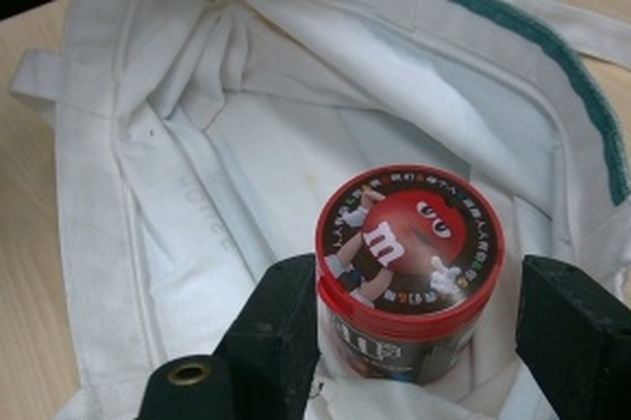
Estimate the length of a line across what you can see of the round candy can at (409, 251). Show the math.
Real size ≈ 8.3 cm
Endpoints: (409, 166), (409, 381)
Size in the image = 381 − 166 = 215 px
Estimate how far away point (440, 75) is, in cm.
22.8
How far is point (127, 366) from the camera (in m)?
0.19
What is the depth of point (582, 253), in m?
0.16
